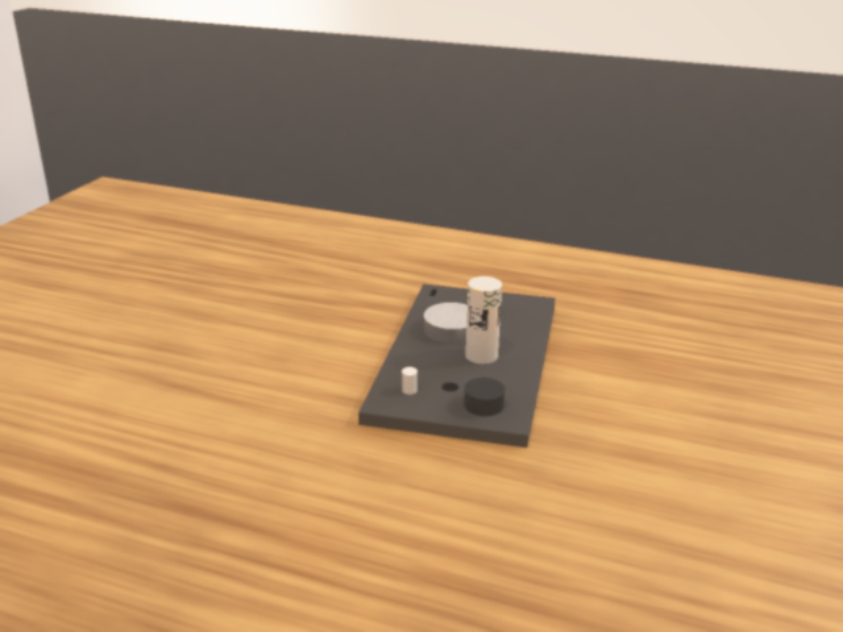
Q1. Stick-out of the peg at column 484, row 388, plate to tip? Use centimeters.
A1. 1

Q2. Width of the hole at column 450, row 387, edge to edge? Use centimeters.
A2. 1

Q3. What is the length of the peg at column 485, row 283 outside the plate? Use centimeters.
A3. 5

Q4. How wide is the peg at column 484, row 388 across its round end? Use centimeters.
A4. 2

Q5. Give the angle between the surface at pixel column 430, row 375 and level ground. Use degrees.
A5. 0

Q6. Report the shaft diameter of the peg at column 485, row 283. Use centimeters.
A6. 2

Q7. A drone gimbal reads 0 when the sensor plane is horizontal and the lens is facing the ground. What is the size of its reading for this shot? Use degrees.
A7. 62

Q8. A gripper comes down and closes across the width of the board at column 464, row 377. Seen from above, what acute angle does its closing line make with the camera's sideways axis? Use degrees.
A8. 12

